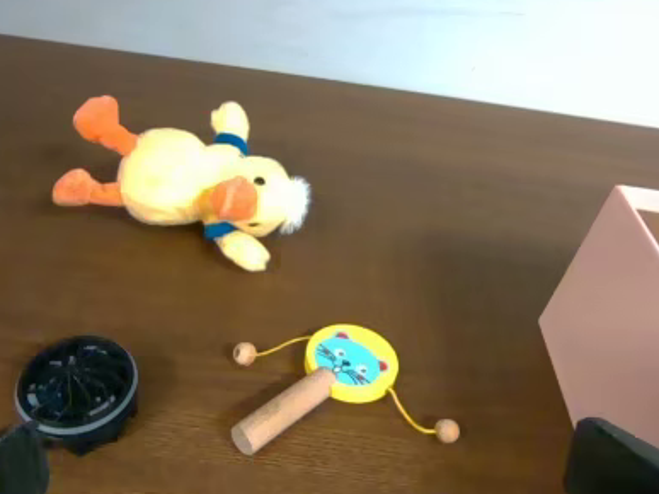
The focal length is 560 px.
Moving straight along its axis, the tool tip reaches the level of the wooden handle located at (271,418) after 4.8 inches.
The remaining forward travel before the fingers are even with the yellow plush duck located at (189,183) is 9.9 inches.
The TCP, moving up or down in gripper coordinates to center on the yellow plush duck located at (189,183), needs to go 1.5 inches down.
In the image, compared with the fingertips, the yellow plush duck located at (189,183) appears higher.
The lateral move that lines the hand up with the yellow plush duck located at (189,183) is 2.9 inches to the left.
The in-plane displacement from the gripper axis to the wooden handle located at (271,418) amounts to 0.7 inches to the left and 4.1 inches down.
